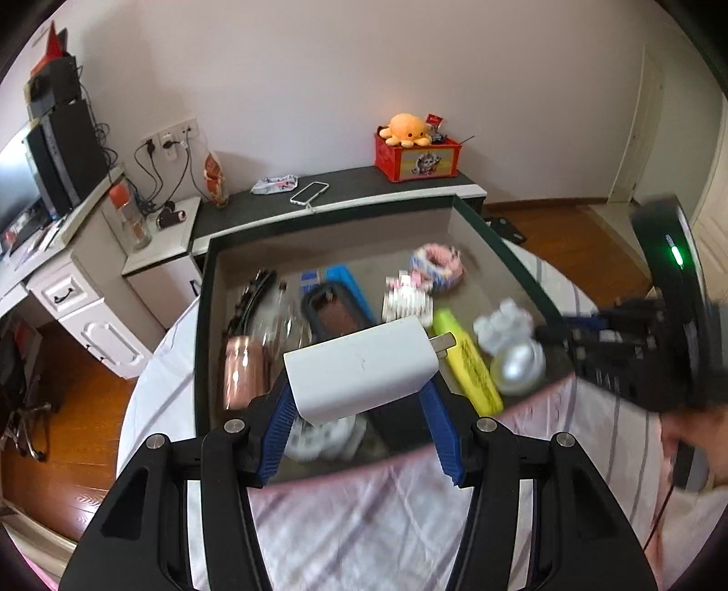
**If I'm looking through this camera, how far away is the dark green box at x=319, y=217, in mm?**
276

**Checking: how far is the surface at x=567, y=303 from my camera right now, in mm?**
256

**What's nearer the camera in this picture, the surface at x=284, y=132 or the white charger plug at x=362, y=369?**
white charger plug at x=362, y=369

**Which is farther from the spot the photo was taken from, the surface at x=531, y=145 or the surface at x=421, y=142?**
surface at x=531, y=145

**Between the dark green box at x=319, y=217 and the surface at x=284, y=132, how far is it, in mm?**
929

